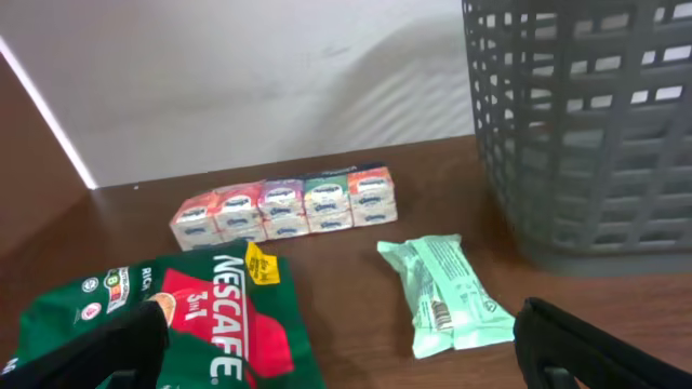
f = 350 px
Prompt: Is pixel <362, 49> less than 1m out from the lens? Return JSON.
Response: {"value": true}

Prompt: I need to know: is pixel <417, 115> over 1m from the camera? Return JSON.
Response: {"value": false}

Prompt: Judging from the image, how far is pixel <674, 42> from pixel <370, 80> in meters? Return JSON.
Response: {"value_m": 0.423}

Prompt: How far is pixel <674, 42> from where the picture was taken in meters? Return JSON.
Response: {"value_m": 0.183}

Prompt: What's the distance from my viewpoint to pixel <285, 106> in meters? Return JSON.
Response: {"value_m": 0.597}

Prompt: What's the depth to pixel <370, 80> in meters? Return JSON.
Response: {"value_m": 0.570}

Prompt: Estimate depth: pixel <101, 63>. Use meters. Return JSON.
Response: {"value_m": 0.571}

